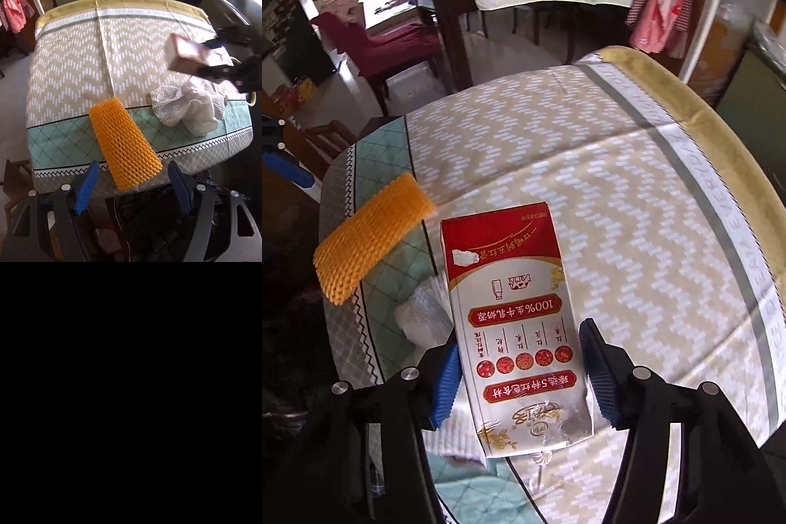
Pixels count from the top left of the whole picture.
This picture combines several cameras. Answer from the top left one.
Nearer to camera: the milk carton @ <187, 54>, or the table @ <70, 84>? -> The milk carton, it seems.
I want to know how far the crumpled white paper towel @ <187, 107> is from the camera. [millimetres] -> Depth: 195 millimeters.
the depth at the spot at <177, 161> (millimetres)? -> Looks like 213 millimeters.
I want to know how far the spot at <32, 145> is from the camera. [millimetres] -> The spot at <32, 145> sits about 186 millimeters away.
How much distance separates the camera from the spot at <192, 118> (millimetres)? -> Its depth is about 204 millimeters.
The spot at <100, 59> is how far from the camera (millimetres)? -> Roughly 215 millimeters.
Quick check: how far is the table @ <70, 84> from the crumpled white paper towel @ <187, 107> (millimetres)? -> Somewhere around 217 millimeters.
